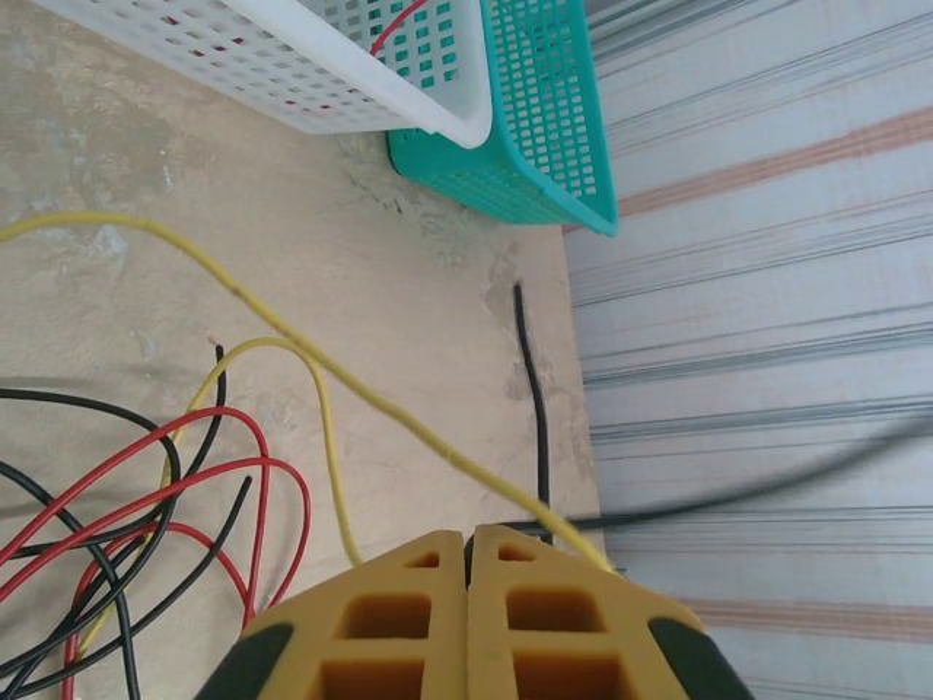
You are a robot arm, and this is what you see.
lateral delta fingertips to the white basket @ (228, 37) Left: 3.6 in.
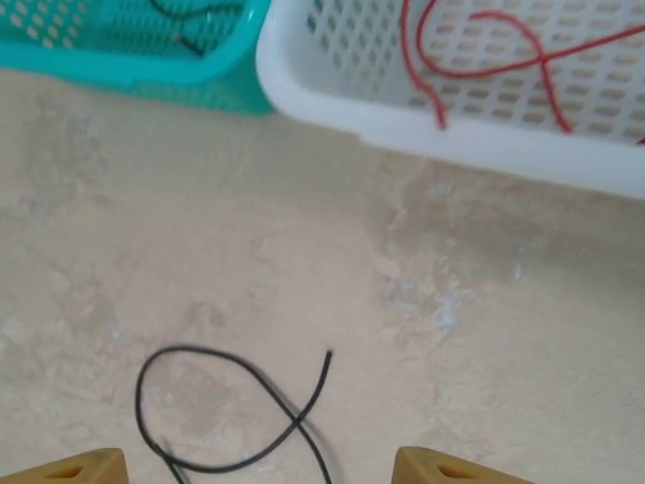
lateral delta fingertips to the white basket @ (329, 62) Right: 1.3 in.
